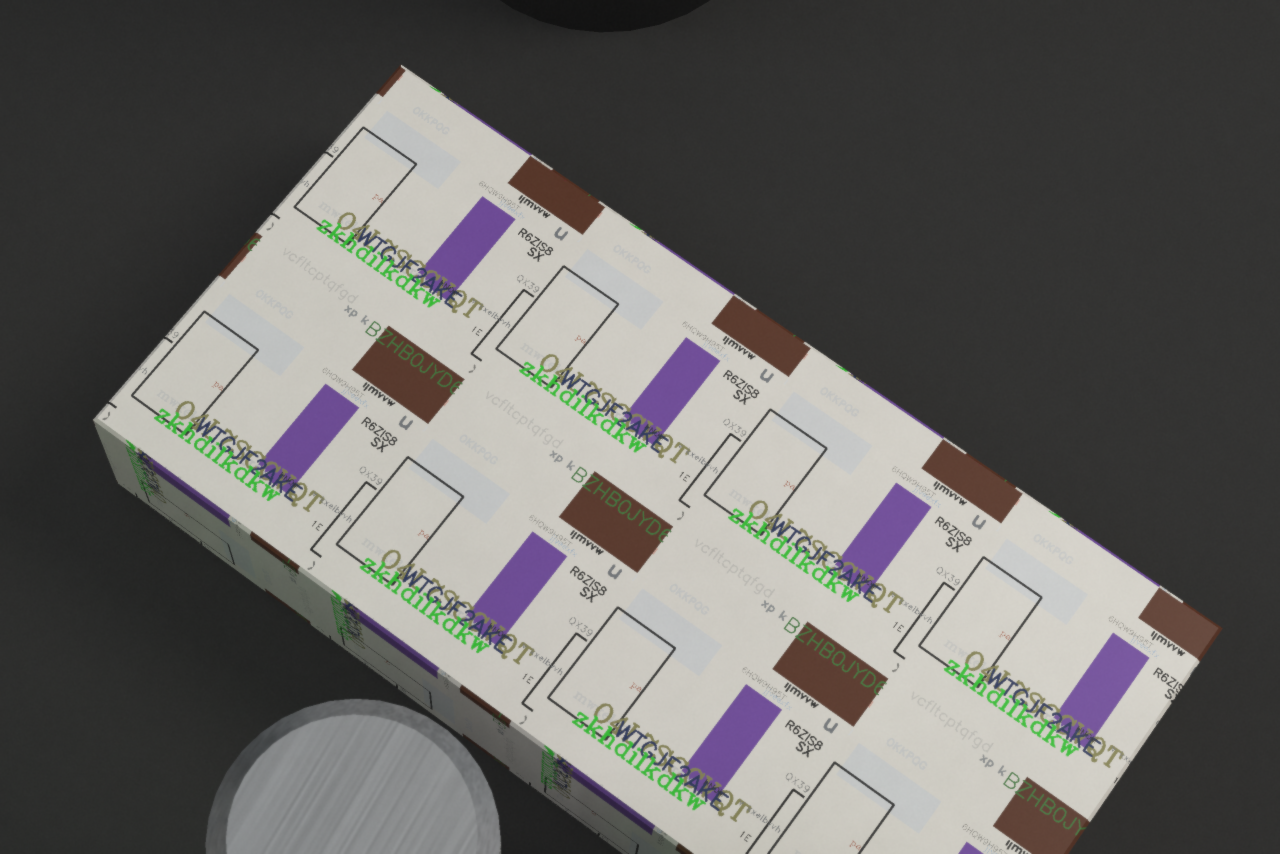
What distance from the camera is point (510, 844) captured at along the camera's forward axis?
2.123ft

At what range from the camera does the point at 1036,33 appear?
0.725 meters

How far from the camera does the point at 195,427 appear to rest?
0.631 meters

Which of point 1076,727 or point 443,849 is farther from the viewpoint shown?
point 1076,727

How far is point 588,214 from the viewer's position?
65.3cm

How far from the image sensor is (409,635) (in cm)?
61.7

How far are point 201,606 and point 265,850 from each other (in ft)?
0.530

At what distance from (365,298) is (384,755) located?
0.156 meters

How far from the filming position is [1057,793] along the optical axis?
2.005 ft

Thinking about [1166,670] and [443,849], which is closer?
[443,849]

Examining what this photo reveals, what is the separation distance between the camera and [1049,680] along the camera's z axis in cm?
62.0

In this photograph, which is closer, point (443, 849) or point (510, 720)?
point (443, 849)

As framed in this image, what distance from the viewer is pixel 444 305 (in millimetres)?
644

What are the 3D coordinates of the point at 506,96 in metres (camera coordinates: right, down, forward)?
(-0.033, -0.083, 0.712)

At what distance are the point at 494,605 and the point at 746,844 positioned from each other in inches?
2.96

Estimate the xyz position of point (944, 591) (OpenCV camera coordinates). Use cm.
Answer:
(6.7, 3.6, 62.6)

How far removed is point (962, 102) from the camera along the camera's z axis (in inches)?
28.23

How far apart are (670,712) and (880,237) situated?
150 millimetres

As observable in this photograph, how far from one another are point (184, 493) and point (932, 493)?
166mm

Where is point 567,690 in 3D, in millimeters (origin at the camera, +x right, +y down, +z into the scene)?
(-16, 57, 614)

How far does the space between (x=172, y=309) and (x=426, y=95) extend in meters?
0.084
